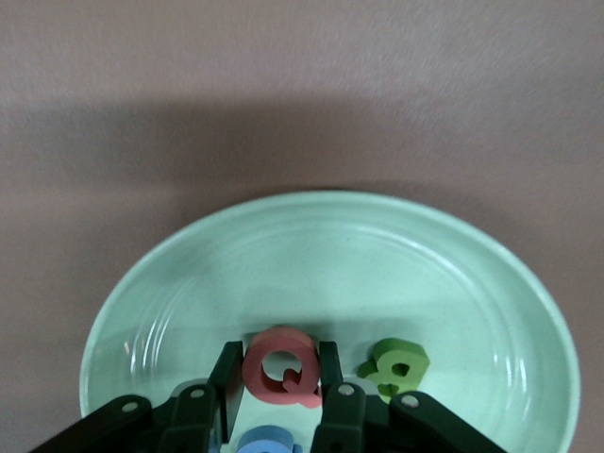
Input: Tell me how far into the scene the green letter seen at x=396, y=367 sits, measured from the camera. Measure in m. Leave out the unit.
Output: 0.160
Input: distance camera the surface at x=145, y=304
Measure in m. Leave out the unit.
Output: 0.145
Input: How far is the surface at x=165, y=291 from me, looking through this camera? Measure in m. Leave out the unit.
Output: 0.148
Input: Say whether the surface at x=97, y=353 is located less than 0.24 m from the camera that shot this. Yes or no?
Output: yes
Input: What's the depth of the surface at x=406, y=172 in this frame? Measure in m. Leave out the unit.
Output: 0.141
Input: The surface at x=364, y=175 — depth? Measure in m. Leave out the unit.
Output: 0.142
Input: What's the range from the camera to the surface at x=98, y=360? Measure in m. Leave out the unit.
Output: 0.141
